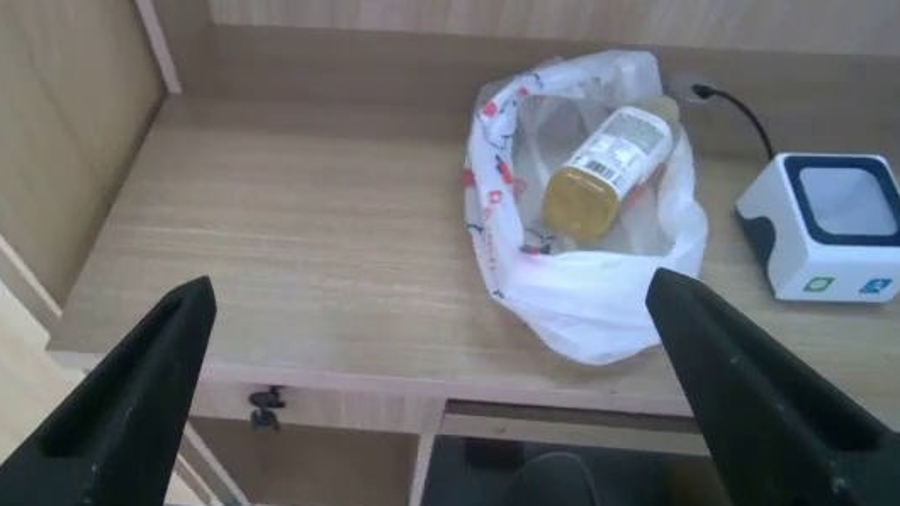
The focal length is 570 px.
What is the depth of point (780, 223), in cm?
46.6
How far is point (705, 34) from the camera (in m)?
0.671
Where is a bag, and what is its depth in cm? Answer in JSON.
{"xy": [571, 286], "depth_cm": 38.4}
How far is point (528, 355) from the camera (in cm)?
44.2
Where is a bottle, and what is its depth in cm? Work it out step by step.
Location: (624, 151)
Edges: (585, 142), (637, 183)
Apparent size = sqrt((637 - 585)^2 + (183 - 142)^2) = 66 px
Actual size: about 5.7 cm
Distance from the camera = focal length * actual size / apparent size = 570 * 5.7 / 66 = 49.2 cm
